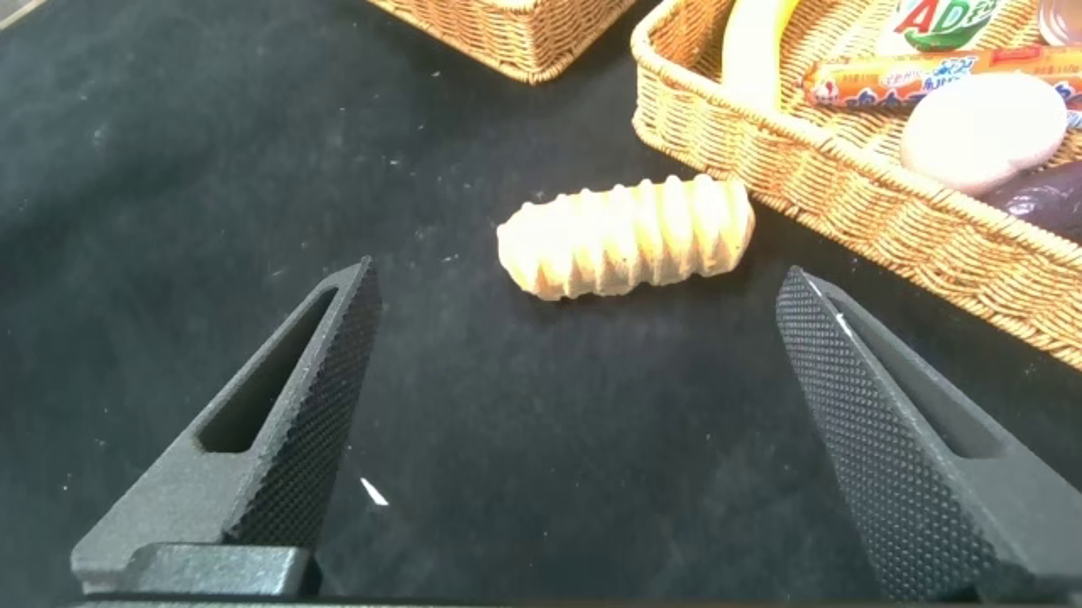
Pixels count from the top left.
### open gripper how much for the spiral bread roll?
Approximately 5.8cm

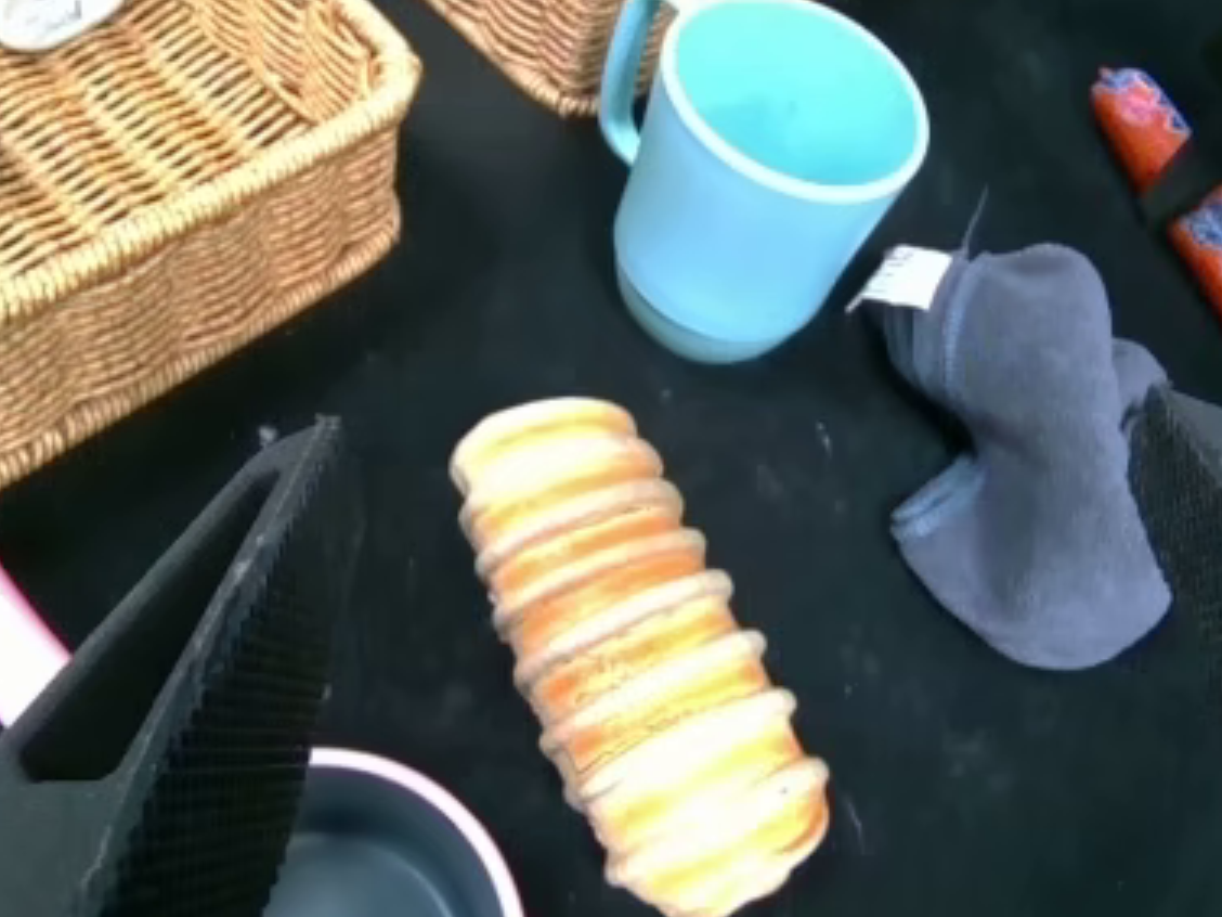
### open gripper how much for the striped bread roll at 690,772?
Approximately 5.6cm

